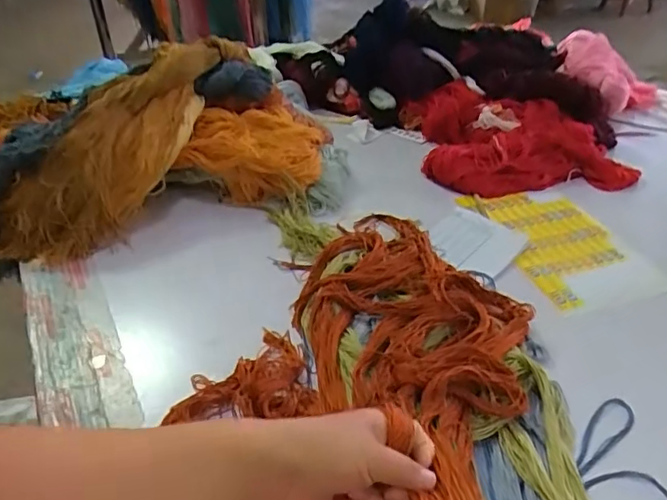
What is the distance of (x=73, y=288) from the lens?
2.105 feet

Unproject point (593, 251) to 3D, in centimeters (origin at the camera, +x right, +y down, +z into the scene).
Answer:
(32.2, 0.1, 67.7)

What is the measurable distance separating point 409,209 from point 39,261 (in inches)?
19.93

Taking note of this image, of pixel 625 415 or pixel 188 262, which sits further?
pixel 188 262

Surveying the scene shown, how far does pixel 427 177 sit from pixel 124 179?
0.44 metres

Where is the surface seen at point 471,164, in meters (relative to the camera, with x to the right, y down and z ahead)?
(0.201, -0.125, 0.798)

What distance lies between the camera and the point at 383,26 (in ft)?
3.33

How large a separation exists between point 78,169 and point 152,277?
0.17 meters

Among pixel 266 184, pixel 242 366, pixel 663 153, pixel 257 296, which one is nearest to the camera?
pixel 242 366

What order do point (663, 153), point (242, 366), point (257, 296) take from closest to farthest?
point (242, 366) → point (257, 296) → point (663, 153)

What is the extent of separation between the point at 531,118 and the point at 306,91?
0.43 metres

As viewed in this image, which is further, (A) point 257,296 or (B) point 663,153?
(B) point 663,153

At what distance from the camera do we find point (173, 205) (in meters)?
0.80

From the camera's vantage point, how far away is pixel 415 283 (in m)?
0.59

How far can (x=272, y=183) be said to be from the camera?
77.3 cm

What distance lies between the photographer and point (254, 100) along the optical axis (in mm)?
808

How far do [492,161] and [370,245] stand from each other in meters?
0.26

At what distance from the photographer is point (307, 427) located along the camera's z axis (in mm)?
372

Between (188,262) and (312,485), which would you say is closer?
(312,485)

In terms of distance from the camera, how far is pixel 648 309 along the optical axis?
60.0 centimetres

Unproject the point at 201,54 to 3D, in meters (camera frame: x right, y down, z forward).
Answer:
(-0.191, -0.283, 0.794)

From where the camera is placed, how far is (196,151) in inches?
29.66

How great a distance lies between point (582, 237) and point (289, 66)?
62.3 cm
